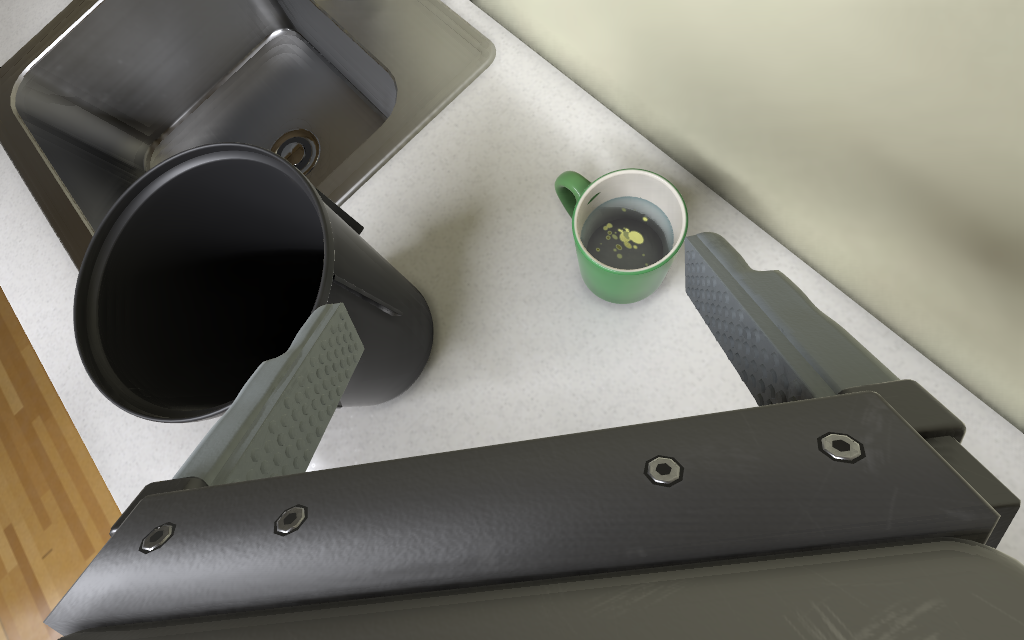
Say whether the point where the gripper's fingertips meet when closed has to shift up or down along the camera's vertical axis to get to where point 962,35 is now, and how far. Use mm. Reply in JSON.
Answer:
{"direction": "up", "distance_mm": 110}

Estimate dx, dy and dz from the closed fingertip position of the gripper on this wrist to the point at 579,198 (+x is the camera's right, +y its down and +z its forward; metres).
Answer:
(0.049, -0.080, 0.181)

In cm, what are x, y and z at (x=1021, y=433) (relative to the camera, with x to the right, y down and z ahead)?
(37.0, 8.2, 33.5)

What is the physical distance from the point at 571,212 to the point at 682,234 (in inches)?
4.44

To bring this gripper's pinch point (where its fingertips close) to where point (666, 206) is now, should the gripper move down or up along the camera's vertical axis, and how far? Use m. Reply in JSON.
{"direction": "up", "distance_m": 0.077}

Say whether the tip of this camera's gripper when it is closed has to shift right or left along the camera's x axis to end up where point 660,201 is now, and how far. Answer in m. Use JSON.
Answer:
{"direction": "right", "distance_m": 0.112}

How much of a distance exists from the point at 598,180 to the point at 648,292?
105 millimetres

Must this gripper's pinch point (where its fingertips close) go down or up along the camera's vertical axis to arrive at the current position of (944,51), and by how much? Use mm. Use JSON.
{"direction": "up", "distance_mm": 108}

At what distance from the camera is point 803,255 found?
38.4 centimetres

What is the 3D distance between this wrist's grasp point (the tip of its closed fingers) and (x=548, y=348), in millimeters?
262

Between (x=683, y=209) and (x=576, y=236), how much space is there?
0.246 ft

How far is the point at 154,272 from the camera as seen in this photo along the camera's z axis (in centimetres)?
30.4

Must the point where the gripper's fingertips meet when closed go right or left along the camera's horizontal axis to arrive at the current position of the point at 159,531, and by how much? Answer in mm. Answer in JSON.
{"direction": "left", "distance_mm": 51}

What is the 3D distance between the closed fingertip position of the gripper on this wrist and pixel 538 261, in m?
0.282

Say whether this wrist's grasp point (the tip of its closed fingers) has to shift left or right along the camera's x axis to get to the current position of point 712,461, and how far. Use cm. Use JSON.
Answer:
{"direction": "right", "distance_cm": 2.5}

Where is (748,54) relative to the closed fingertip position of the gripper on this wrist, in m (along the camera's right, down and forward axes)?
(0.143, -0.153, 0.126)

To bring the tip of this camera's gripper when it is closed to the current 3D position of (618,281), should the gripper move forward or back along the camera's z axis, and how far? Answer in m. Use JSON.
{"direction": "forward", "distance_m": 0.182}

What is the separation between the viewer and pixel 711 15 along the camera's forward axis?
0.279 meters

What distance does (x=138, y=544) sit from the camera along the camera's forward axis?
0.215 ft

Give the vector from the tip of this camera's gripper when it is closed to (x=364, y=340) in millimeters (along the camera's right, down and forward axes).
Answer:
(-96, 21, 147)
